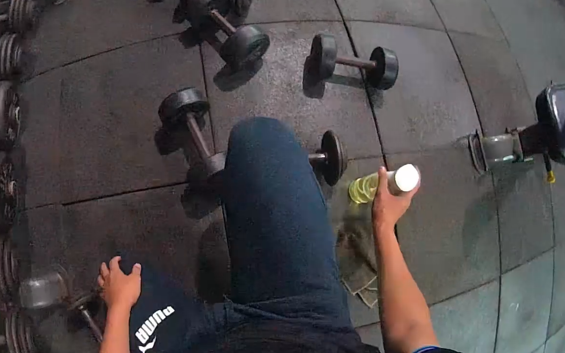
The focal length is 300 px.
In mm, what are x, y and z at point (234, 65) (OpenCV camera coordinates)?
(-129, -323, 819)

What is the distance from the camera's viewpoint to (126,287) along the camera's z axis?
523mm

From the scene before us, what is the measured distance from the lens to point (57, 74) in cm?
77.1

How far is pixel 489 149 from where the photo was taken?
2.993 ft

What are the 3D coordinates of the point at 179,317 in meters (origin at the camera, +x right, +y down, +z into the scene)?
(-0.184, 0.258, 0.486)

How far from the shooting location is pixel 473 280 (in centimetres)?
87.9

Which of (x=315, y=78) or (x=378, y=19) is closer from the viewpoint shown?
(x=315, y=78)

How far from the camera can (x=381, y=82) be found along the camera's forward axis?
0.840 metres

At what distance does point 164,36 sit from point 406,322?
3.141 feet

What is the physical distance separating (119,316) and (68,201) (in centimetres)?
48.8

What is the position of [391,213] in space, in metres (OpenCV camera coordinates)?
(0.224, 0.069, 0.585)

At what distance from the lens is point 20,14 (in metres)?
0.555

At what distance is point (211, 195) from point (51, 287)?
0.595m

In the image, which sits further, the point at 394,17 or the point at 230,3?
the point at 394,17

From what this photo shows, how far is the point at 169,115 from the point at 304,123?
379 millimetres

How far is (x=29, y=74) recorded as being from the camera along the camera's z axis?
74.9 cm

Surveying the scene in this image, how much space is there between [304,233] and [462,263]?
749 mm

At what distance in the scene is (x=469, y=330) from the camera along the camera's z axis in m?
0.845

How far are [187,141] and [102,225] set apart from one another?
35.2cm

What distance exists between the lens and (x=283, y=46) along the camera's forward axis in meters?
0.909
